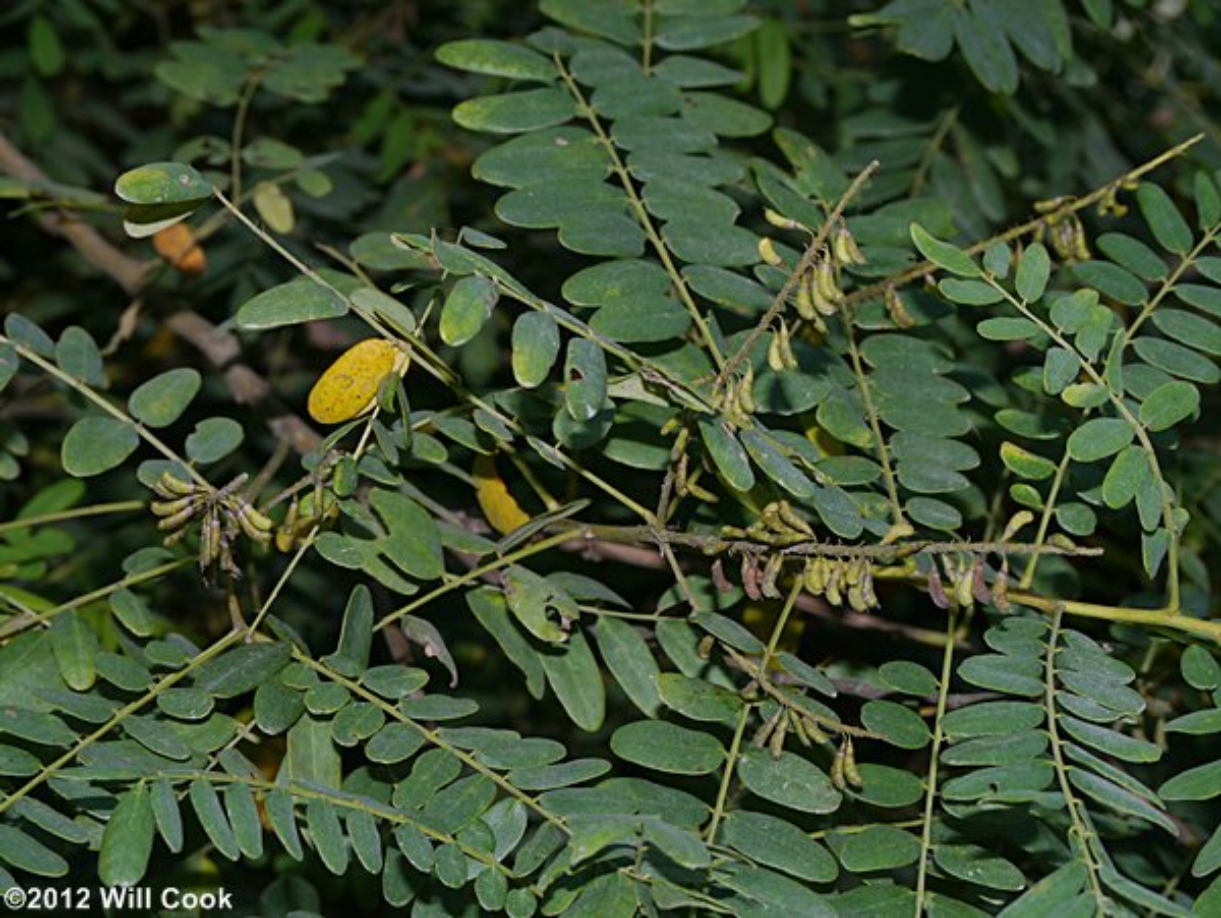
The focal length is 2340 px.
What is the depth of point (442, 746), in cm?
37.3
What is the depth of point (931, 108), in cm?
53.0
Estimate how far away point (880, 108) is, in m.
0.535
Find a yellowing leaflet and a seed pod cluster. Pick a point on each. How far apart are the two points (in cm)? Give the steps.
Yellowing leaflet: pixel (355, 381), depth ≈ 38.3 cm
Seed pod cluster: pixel (212, 520), depth ≈ 36.9 cm
Difference across the image ≈ 3.1 cm
Depth difference = 38.3 - 36.9 = 1.4 cm
Straight-line distance = sqrt(difference across the image^2 + depth difference^2) = sqrt(3.1^2 + 1.4^2) = 3.4 cm
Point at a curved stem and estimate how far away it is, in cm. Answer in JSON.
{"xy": [642, 214], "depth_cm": 42.4}
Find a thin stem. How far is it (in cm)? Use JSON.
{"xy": [806, 548], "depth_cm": 36.7}
